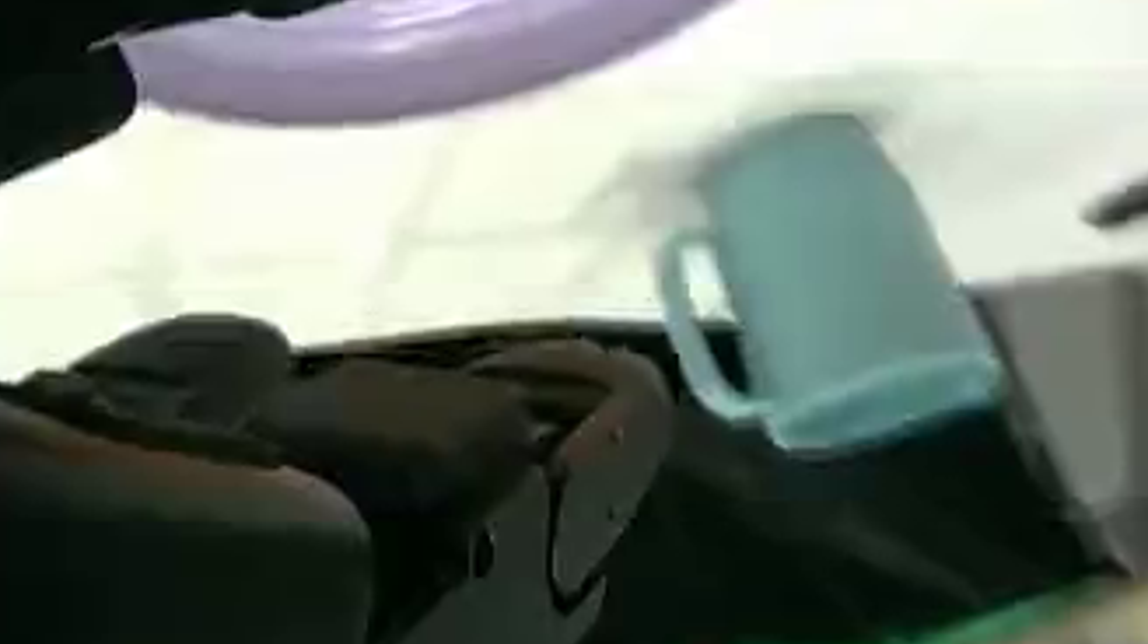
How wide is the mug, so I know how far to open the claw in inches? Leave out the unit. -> 3.7
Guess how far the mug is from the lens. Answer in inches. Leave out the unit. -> 16.8
